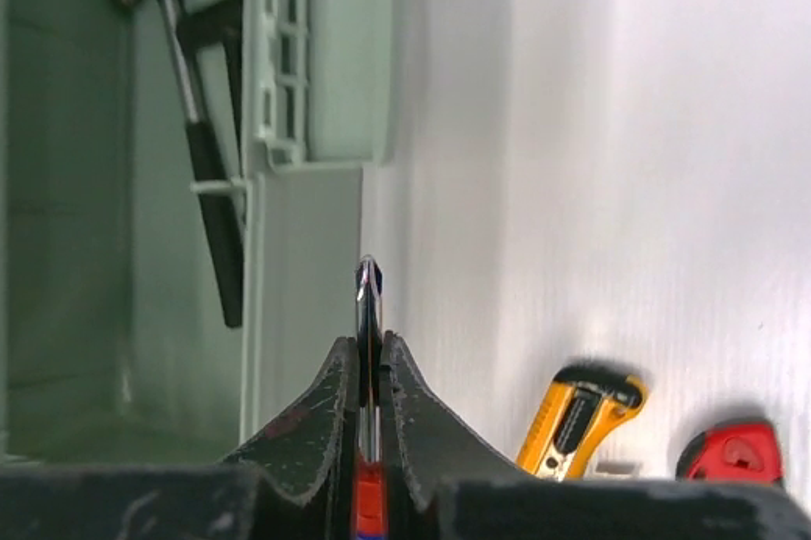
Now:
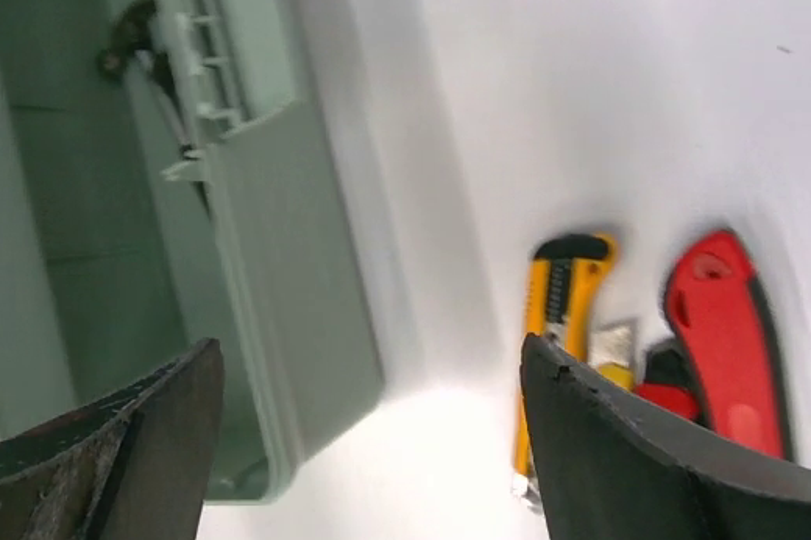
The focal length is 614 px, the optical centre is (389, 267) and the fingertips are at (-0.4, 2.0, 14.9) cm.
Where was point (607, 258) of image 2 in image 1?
[635, 408]
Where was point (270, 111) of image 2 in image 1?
[338, 160]
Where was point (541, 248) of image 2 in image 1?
[566, 370]
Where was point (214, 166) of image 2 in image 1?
[258, 201]
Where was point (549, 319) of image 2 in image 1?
[556, 446]
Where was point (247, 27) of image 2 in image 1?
[334, 52]
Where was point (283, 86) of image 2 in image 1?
[364, 140]
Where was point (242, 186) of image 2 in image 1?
[279, 228]
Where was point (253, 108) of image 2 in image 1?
[315, 146]
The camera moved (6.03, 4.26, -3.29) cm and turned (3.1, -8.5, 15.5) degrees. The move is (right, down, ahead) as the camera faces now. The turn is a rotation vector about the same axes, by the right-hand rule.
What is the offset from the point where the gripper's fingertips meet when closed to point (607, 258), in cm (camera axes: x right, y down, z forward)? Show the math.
In image 1: (635, 408)
Lens distortion: small
With the camera's turn undone = (635, 408) rotated by (-3.1, 8.5, -15.5) degrees = (788, 365)
Disparity in x = 788 - 607 = 181 px
Pixels from centre = 788 - 389 = 399 px
Depth = (focal length * move right - pixels from centre * move ahead) / disparity = (614 * 6.03 - 399 * (-3.29)) / 181 = (3702.42 - (-1312.71)) / 181 = 5015.13 / 181 = 27.7 cm
Right of the camera = (x - centre x) * depth / focal length = (607 - 389) * 27.7 / 614 = 9.8 cm
Down from the camera = (y - centre y) * depth / focal length = (258 - 267) * 27.7 / 614 = -0.4 cm
From the fingertips = (right, down, depth) - fingertips = (9.8, -0.4, 27.7) - (-0.4, 2.0, 14.9) = (10.2, -2.4, 12.8) cm
Would closing now pinch that exact spot? no
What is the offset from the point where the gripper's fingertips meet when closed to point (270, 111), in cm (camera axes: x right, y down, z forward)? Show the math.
In image 1: (338, 160)
Lens distortion: small
With the camera's turn undone = (338, 160) rotated by (-3.1, 8.5, -15.5) degrees = (406, 199)
Disparity in x = 406 - 270 = 136 px
Pixels from centre = 406 - 389 = 17 px
Depth = (focal length * move right - pixels from centre * move ahead) / disparity = (614 * 6.03 - 17 * (-3.29)) / 136 = (3702.42 - (-55.93)) / 136 = 3758.35 / 136 = 27.6 cm
Right of the camera = (x - centre x) * depth / focal length = (270 - 389) * 27.6 / 614 = -5.3 cm
Down from the camera = (y - centre y) * depth / focal length = (111 - 267) * 27.6 / 614 = -7.0 cm
From the fingertips = (right, down, depth) - fingertips = (-5.3, -7.0, 27.6) - (-0.4, 2.0, 14.9) = (-4.9, -9.0, 12.7) cm
Would closing now pinch that exact spot? no
